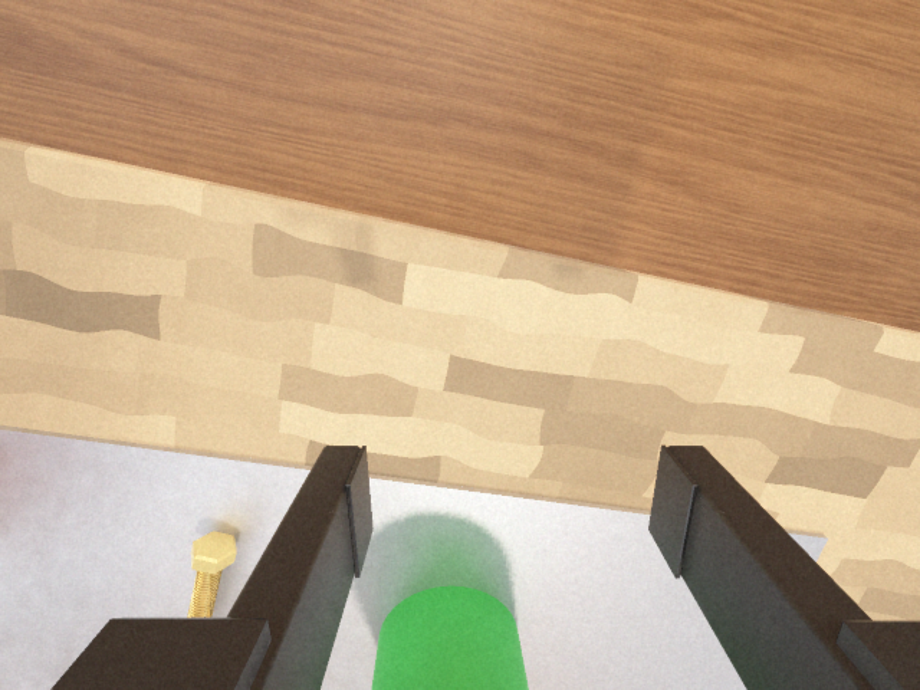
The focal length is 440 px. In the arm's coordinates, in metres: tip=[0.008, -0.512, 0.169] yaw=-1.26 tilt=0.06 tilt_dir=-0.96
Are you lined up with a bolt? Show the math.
Bolt: pixel (209, 568)
Going straight down, the gripper lands at: (479, 363)
Error right in the picture ~ -0.110 m
Error up in the picture ~ -0.079 m
Picture right, in the arm's axes = (cos(yaw), sin(yaw)) = (cos(-1.26), sin(-1.26)) = (0.306, -0.952)
Picture up, in the arm's axes = (-sin(yaw), cos(yaw)) = (0.952, 0.306)
Move = error right * picture right + error up * picture up = -0.110 * (0.306, -0.952) + (-0.079) * (0.952, 0.306) = (-0.109, 0.081) m
Target = tip + move = (0.008, -0.512) + (-0.109, 0.081) = (-0.101, -0.431) m
Length of the move = sqrt((-0.109)**2 + 0.081**2) = 0.136 m
Lined up (within 0.02 m)? 0.136 >= 0.02, so no
